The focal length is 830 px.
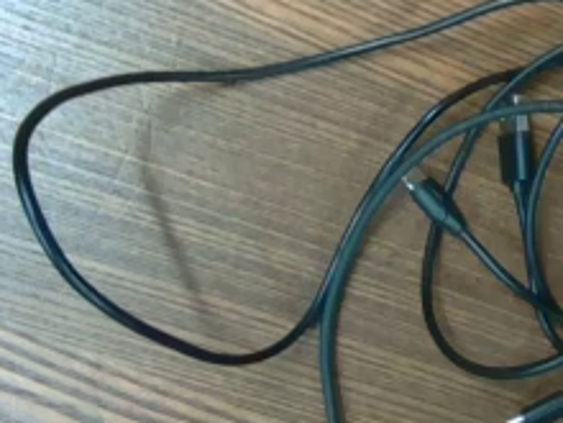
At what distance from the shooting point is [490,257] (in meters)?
0.274

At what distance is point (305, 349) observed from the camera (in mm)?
280

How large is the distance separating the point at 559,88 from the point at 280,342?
0.423 ft

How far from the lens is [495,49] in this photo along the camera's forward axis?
0.915 feet

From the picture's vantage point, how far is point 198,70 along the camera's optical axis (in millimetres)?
281

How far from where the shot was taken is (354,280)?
279mm

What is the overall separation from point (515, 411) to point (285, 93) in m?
0.133

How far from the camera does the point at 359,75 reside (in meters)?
0.280

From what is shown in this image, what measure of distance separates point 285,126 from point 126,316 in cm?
8.0

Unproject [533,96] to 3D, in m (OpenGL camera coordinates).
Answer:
(0.088, 0.040, -0.278)

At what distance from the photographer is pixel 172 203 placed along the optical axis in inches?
11.07

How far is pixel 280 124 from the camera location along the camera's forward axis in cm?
28.0

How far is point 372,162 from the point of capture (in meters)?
0.280

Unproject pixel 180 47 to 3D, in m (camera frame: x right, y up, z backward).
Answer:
(-0.032, 0.054, -0.281)

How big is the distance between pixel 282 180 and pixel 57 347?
0.292 ft

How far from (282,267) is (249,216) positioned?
2.0cm

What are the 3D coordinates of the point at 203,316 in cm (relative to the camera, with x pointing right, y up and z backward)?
(-2.4, -3.4, -28.1)

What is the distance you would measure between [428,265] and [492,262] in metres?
0.022
